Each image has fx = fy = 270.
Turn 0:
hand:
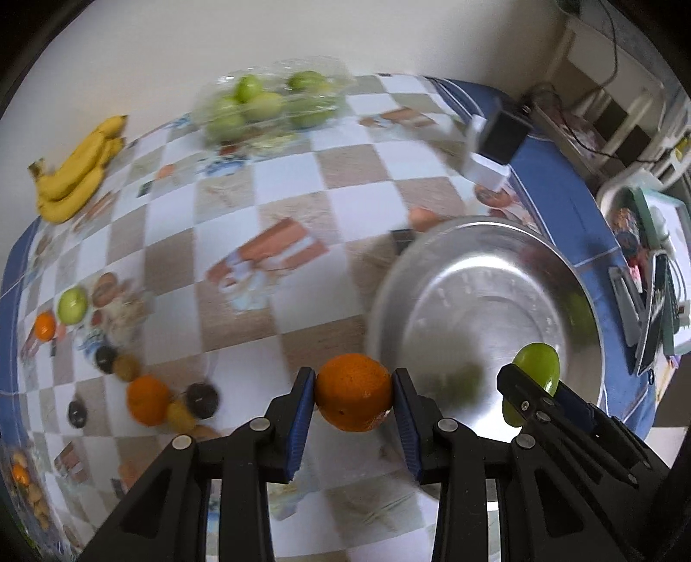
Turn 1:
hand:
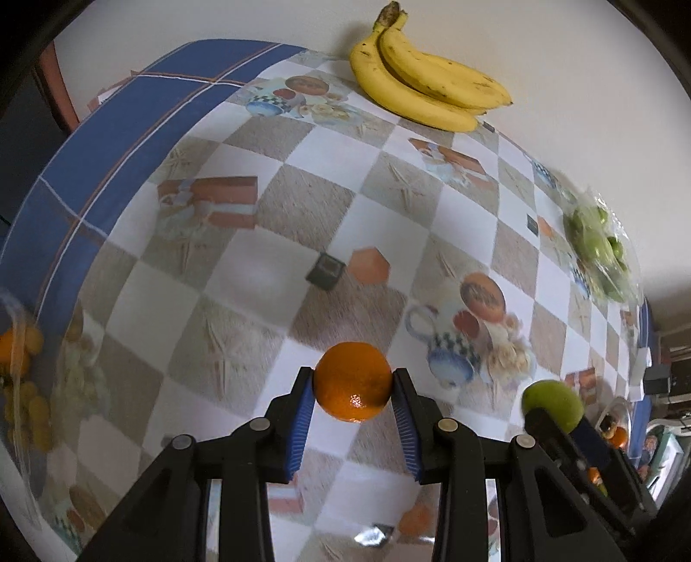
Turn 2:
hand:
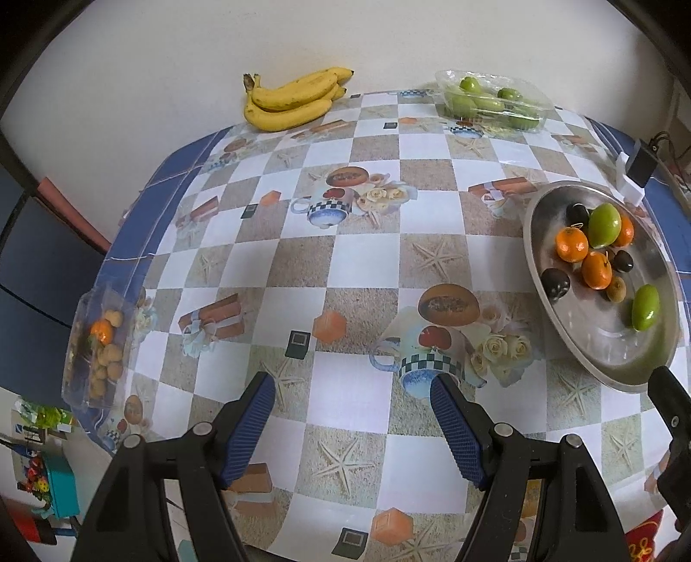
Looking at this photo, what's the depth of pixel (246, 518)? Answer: Approximately 0.170 metres
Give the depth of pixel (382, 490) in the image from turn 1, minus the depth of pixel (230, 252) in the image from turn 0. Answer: -0.058 metres
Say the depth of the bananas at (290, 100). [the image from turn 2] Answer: Approximately 0.360 metres
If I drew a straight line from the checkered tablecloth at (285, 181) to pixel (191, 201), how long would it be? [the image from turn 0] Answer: Approximately 0.104 metres
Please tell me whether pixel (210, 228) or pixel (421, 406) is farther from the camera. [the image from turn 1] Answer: Pixel (210, 228)
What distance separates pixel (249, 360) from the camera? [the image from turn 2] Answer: Approximately 0.237 metres
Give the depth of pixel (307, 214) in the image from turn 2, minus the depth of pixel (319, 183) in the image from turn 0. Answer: 0.058 metres
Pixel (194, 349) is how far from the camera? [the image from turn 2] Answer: Approximately 0.258 metres
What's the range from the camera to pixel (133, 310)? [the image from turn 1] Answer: Approximately 0.147 metres
